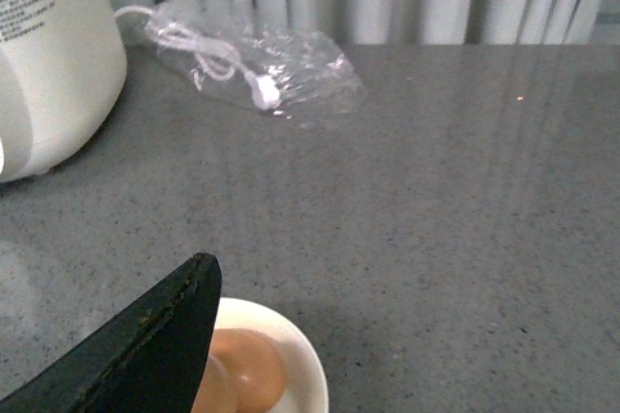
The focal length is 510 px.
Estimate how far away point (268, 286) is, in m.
0.333
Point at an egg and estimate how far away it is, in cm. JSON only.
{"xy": [254, 364], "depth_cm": 24.7}
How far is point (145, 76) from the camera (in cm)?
53.4
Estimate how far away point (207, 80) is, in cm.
51.6
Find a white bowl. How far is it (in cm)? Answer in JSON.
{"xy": [300, 411], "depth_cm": 24.2}
